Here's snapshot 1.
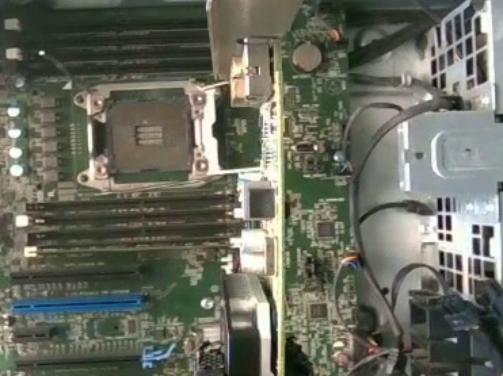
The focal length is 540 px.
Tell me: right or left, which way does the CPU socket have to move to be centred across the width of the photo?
Right
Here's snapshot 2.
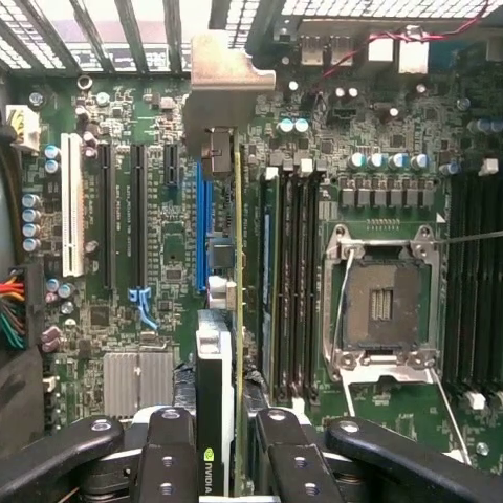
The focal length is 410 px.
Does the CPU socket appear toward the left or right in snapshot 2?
Right
